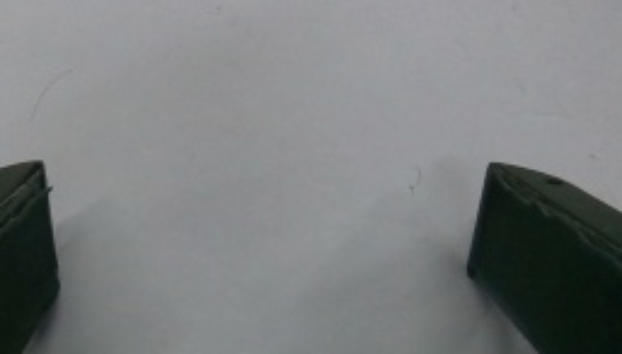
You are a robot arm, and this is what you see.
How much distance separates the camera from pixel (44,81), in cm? Its depth is about 11.3 centimetres.
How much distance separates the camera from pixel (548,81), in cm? Its depth is about 12.7 centimetres.
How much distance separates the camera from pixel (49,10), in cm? Its depth is about 12.2 centimetres.
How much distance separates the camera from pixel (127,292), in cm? Its depth is about 9.4 centimetres.
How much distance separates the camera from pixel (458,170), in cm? Its depth is about 11.1 centimetres.
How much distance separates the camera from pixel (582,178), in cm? Its depth is about 11.6 centimetres.
